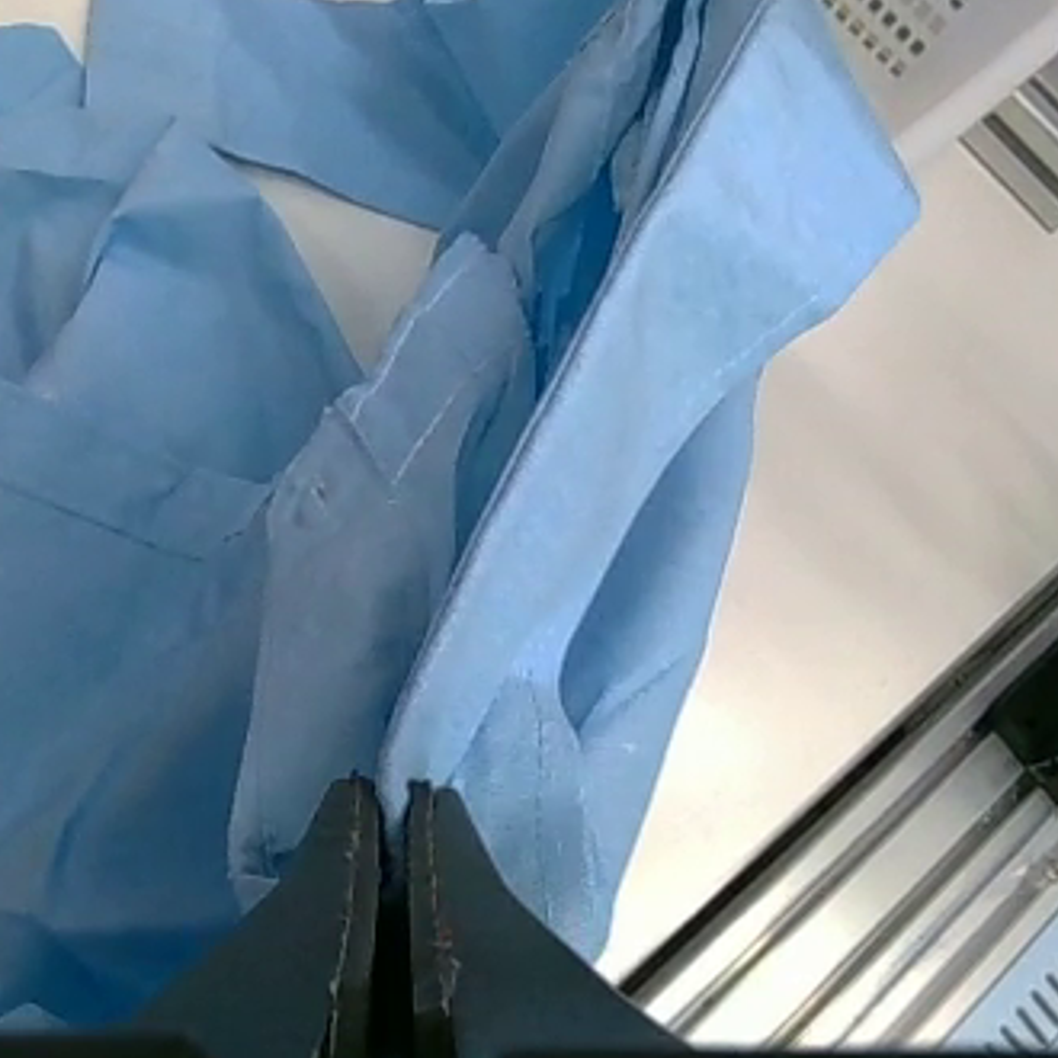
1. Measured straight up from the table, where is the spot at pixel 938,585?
about 0.0 centimeters
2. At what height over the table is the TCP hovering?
about 29.5 centimeters
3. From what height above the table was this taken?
about 43.6 centimeters
